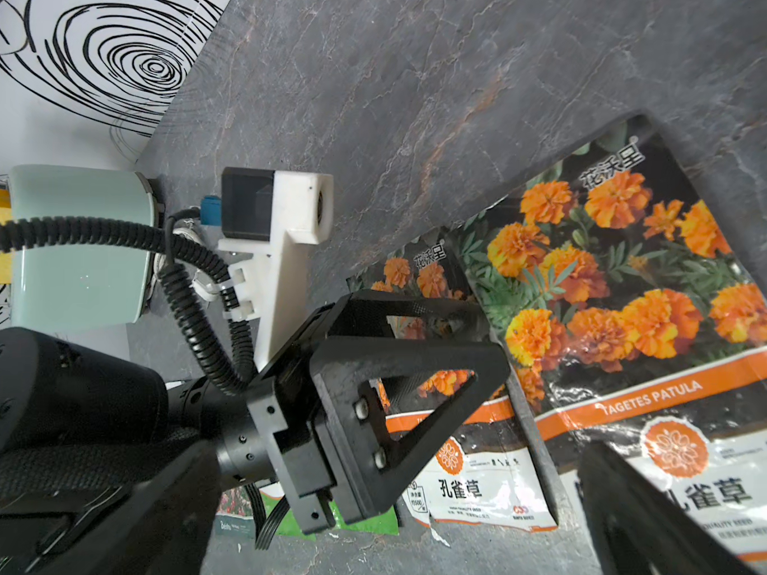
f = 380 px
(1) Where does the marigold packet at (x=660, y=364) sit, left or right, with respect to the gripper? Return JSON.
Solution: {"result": "right"}
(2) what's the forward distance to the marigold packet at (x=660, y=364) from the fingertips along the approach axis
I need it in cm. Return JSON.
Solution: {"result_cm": 6.9}
